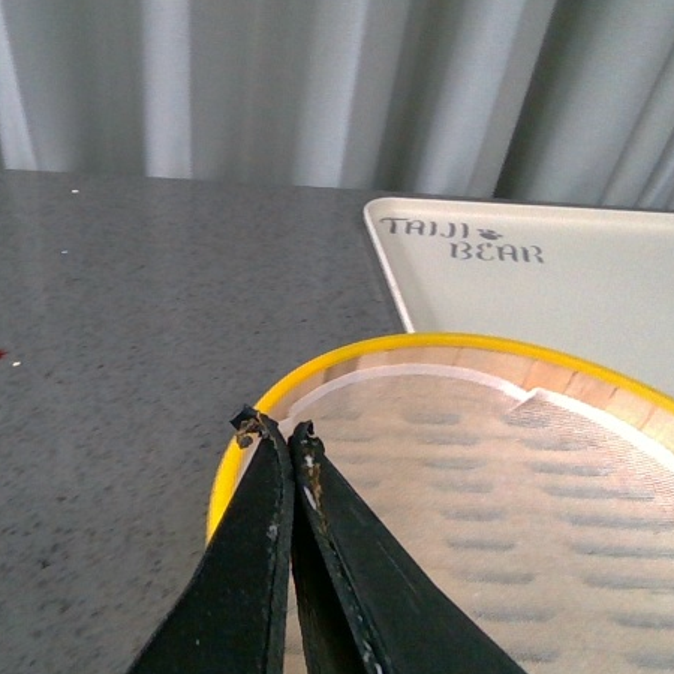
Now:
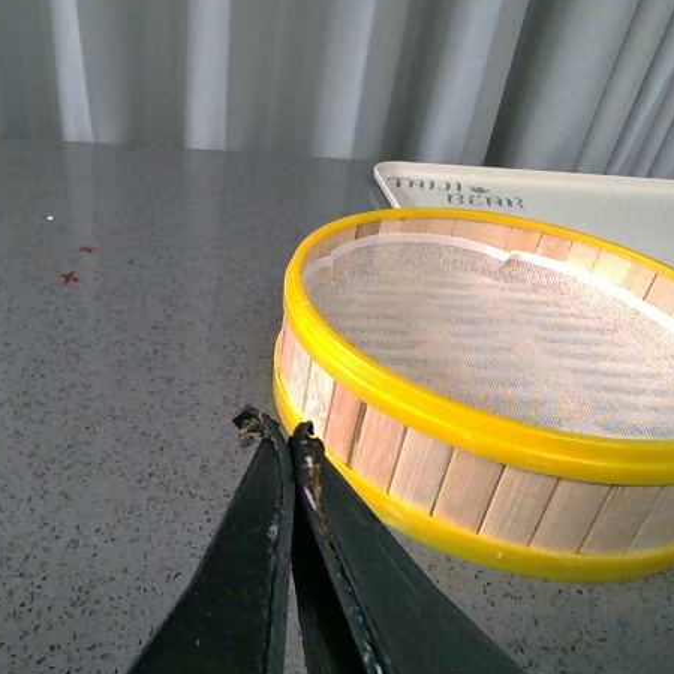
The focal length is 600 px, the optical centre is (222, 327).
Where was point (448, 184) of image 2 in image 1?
[453, 228]
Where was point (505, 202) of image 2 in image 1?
[521, 254]
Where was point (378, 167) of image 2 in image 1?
[369, 206]
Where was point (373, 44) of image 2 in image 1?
[364, 56]
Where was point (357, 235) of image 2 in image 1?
[327, 378]
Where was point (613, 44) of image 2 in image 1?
[657, 54]
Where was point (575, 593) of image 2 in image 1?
out of view
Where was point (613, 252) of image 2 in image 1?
[673, 412]
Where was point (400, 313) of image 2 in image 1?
[380, 500]
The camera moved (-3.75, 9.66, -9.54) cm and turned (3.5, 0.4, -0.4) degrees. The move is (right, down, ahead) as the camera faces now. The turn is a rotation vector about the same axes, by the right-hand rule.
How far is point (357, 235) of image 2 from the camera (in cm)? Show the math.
Same point in image 1: (327, 378)
Lens distortion: small
Corrected for the turn = (327, 378) rotated by (-3.5, -0.4, 0.4) degrees = (323, 416)
Shift in y = 416 − 235 = 181 px
Pixels from centre = 416 − 327 = 89 px
Depth = (focal length × move down − pixels from centre × move ahead) / shift = (600 × 9.66 − 89 × (-9.54)) / 181 = (5796 − (-849.06)) / 181 = 6645.06 / 181 = 36.7 cm
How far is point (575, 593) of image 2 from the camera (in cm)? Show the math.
Same point in image 1: out of view, so can't triangulate
Estimated depth ≈ 22.5 cm
